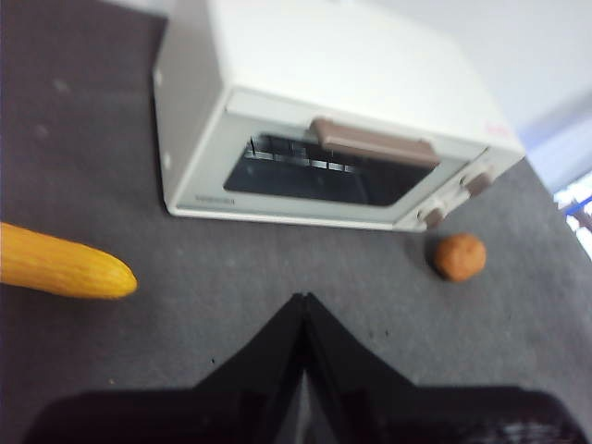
Which is the far one, the potato at (459, 257) or point (206, 28)?
the potato at (459, 257)
Checking: how far is the oven at (333, 129) from my camera right now?
34.6 cm
Estimate the distance that separates the oven at (333, 129) and the potato at (459, 257).
31.8 cm
